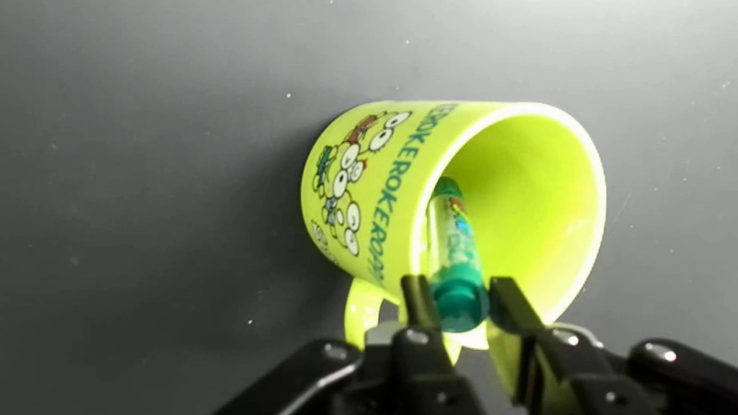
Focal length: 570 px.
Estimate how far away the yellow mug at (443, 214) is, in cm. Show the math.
Physical size ≈ 11.3 cm
Endpoints: (308, 232), (605, 193)
Size in pixels = √((605 - 308)² + (232 - 193)²) = 300 px
Distance = focal length · physical size / size in pixels = 570 · 11.3 / 300 = 21.5 cm
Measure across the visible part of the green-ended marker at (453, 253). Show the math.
Physical size ≈ 1.5 cm
Endpoints: (429, 260), (476, 248)
Size in pixels = √((476 - 429)² + (260 - 248)²) = 49 px
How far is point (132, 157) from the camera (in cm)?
21.5
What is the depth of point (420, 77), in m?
0.263
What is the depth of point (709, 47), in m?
0.351
